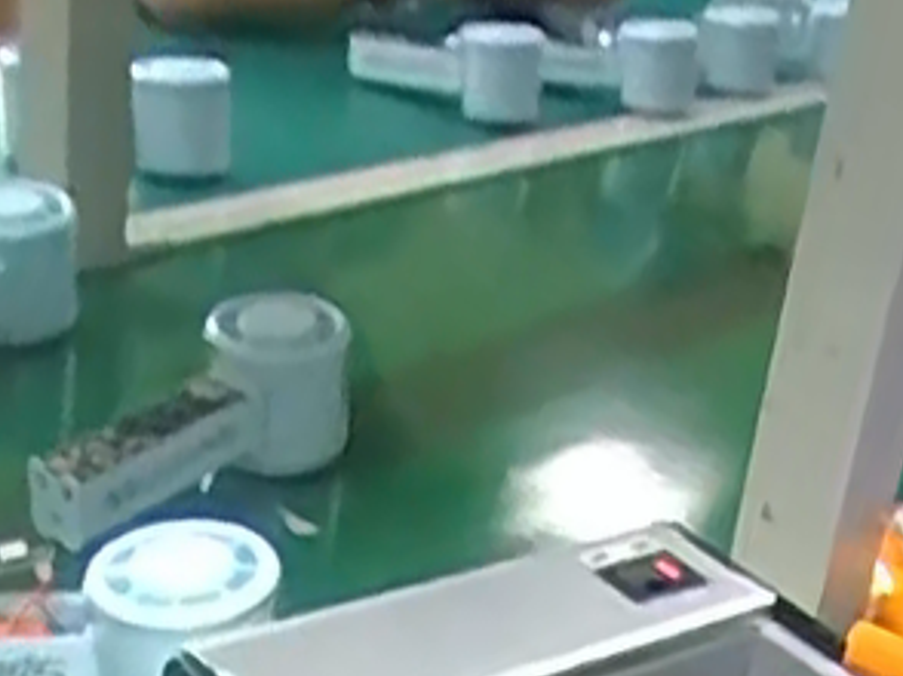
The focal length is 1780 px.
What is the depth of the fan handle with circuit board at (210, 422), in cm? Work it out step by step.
Endpoints: (26, 468), (348, 359)
Physical size ≈ 13.2 cm
Apparent size = √((348 − 26)² + (468 − 359)²) = 340 px
Distance from the camera = focal length × physical size ÷ apparent size = 1780 × 13.2 ÷ 340 = 69.1 cm
